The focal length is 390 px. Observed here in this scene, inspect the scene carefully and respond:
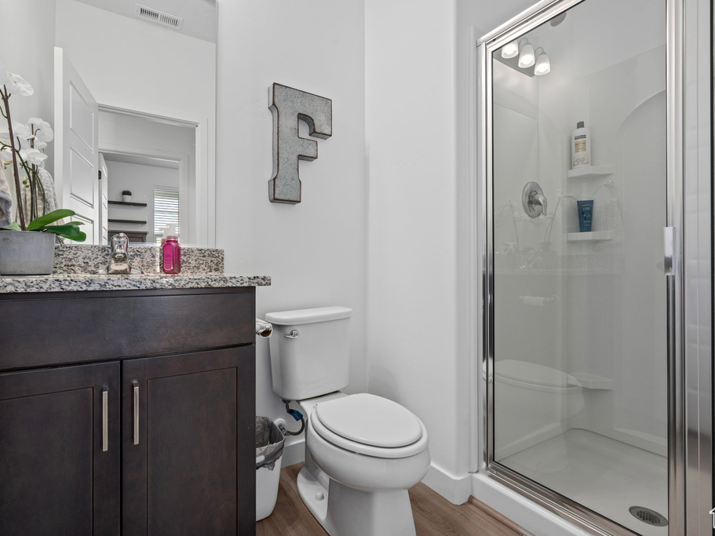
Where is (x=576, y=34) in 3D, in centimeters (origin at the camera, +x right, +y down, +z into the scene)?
(80, -86, 148)

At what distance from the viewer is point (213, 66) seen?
162 cm

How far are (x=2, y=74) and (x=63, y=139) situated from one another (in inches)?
10.7

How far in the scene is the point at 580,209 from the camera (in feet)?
4.85

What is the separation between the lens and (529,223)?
1.62 m

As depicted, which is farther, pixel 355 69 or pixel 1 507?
pixel 355 69

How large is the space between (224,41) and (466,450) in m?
1.99

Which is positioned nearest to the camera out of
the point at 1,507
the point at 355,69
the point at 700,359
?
the point at 1,507

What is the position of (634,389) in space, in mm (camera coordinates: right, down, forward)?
(932, 411, 1361)

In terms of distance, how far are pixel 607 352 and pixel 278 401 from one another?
1.34 m

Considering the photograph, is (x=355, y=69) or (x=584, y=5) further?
(x=355, y=69)

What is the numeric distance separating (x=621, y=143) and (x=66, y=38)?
197 centimetres

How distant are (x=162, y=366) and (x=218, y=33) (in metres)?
1.40

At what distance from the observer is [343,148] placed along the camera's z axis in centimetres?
201

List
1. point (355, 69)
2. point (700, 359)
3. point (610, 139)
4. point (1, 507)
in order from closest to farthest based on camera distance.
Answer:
point (1, 507), point (700, 359), point (610, 139), point (355, 69)

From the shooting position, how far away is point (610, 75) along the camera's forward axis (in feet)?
4.66

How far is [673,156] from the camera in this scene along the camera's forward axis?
3.86ft

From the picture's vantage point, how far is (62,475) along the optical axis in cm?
88

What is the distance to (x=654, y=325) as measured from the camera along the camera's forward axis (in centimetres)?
129

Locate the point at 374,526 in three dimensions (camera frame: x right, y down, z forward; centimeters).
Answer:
(5, 81, 124)

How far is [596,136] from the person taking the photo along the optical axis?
1.44 m

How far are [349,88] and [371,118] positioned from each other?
0.65 ft

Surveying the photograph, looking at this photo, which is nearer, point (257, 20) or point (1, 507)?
point (1, 507)
